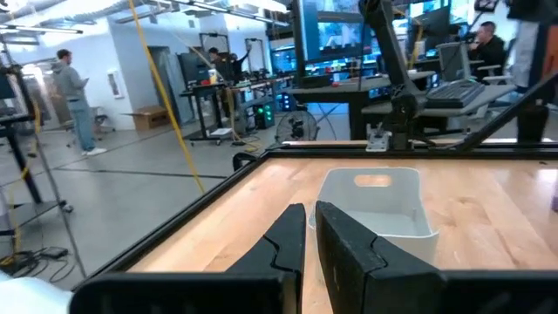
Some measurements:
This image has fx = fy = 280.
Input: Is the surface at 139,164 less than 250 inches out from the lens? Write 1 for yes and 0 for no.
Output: 1
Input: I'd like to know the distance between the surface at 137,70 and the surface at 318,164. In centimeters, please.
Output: 656.2 centimeters
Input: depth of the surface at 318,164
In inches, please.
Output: 29.4 inches
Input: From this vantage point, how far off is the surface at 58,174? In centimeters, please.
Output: 414.5 centimeters
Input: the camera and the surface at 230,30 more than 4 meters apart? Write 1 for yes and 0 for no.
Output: 1
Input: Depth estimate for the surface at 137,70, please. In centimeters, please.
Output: 610.7 centimeters
